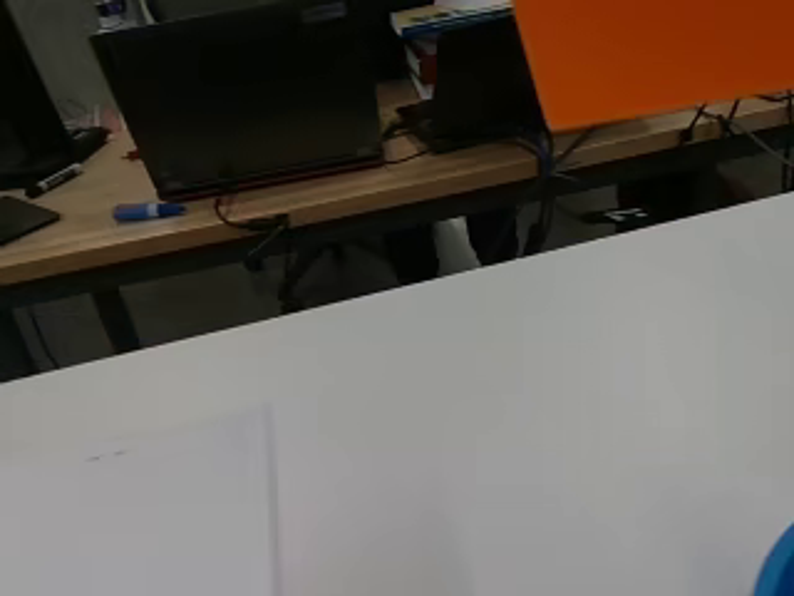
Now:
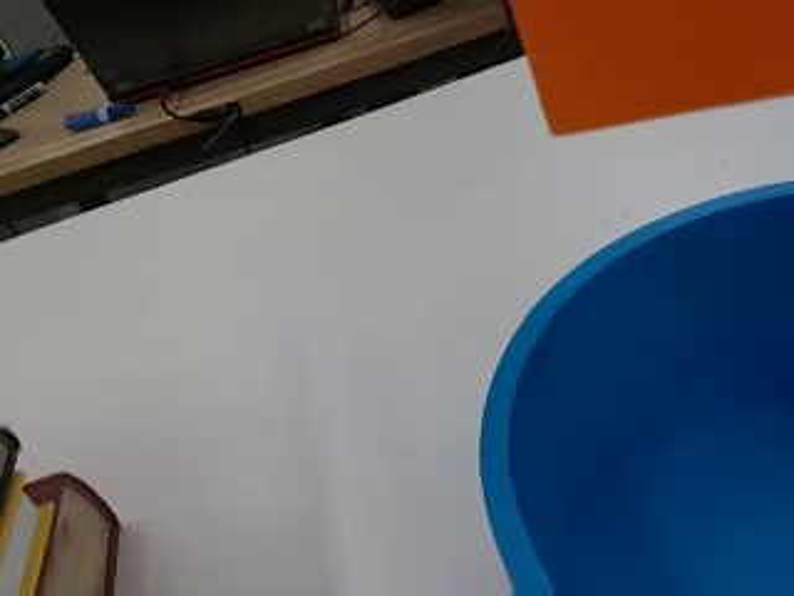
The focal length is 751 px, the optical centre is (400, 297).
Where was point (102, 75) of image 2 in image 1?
[156, 172]
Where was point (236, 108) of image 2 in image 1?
[285, 219]
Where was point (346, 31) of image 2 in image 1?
[390, 160]
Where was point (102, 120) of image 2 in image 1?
[151, 215]
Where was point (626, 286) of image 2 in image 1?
out of view
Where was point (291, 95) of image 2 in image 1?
[337, 213]
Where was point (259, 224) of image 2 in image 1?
[382, 374]
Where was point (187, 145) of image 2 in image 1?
[231, 247]
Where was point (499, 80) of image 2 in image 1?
[586, 260]
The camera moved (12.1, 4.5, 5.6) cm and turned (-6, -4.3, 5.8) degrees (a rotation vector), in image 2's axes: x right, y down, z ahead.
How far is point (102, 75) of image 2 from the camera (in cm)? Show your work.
In image 1: (156, 172)
Lens distortion: small
Corrected for the turn = (156, 172) rotated by (6, 4.3, -5.8) degrees = (197, 116)
Shift in x = 197 - 102 = 95 px
Pixels from centre = 197 - 400 = -203 px
Depth = (focal length * move right - pixels from centre * move ahead) / shift = (751 * 12.1 - (-203) * 5.6) / 95 = (9087.1 - (-1136.8)) / 95 = 10223.9 / 95 = 107.6 cm
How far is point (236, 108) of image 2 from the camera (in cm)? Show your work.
In image 1: (285, 219)
Lens distortion: small
Corrected for the turn = (285, 219) rotated by (6, 4.3, -5.8) degrees = (329, 149)
Shift in x = 329 - 236 = 93 px
Pixels from centre = 329 - 400 = -71 px
Depth = (focal length * move right - pixels from centre * move ahead) / shift = (751 * 12.1 - (-71) * 5.6) / 93 = (9087.1 - (-397.6)) / 93 = 9484.7 / 93 = 102.0 cm
